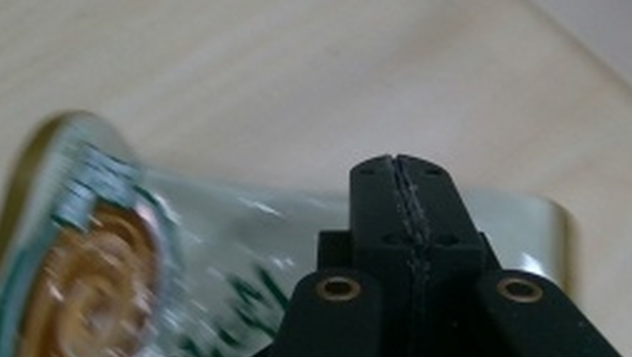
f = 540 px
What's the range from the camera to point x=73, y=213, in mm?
166
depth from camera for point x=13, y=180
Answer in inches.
7.1
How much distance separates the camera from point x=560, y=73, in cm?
18.8
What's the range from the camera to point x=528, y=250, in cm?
16.6
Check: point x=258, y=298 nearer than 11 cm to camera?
no
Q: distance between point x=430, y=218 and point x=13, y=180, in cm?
14.9
